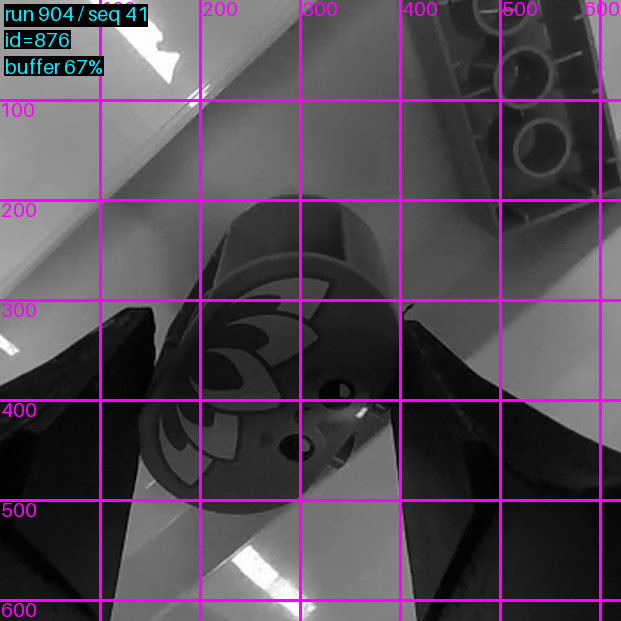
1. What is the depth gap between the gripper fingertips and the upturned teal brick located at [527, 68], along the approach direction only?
45 mm
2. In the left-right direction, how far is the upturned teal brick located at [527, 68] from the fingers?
56 mm to the right
